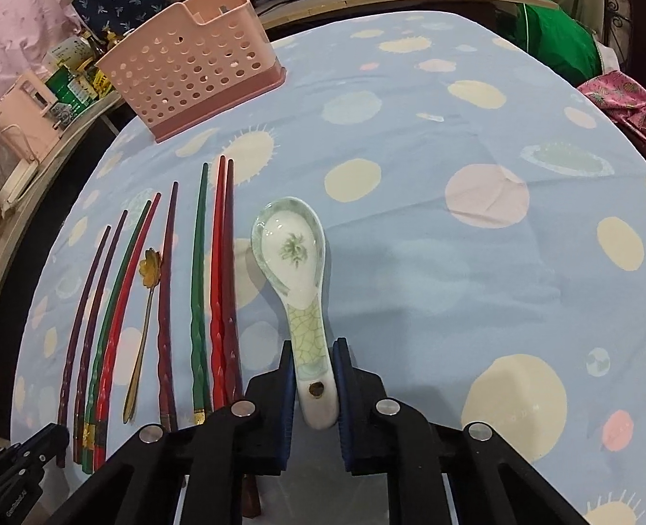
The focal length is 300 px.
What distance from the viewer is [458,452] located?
62 millimetres

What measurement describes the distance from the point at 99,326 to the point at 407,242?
0.231 meters

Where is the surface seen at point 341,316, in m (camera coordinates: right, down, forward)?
(0.008, 0.024, 0.134)

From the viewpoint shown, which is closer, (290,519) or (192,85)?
(290,519)

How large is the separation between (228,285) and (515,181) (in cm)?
17.2

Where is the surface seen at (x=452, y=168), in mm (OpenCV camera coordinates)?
(74, -55, 157)

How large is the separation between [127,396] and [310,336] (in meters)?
0.130

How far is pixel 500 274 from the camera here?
119mm

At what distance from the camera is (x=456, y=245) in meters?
0.133

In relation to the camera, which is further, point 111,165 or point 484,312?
point 111,165

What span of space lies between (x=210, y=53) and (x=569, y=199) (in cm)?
33.3

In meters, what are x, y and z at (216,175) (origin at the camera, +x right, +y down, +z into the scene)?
(-0.085, -0.071, 0.227)

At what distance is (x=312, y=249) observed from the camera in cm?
14.4

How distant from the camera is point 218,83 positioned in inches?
10.79

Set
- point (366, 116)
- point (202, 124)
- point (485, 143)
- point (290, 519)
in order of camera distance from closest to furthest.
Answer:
point (290, 519), point (485, 143), point (366, 116), point (202, 124)

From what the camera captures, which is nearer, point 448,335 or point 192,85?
point 448,335

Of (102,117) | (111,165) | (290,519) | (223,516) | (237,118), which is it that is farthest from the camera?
(102,117)

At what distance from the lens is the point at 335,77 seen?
258mm

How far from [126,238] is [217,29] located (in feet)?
0.737

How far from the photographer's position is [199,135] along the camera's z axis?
28.1 cm

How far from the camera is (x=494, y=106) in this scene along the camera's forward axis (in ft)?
0.582

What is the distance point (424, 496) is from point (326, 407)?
5.4cm

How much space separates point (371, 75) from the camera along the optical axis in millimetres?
242
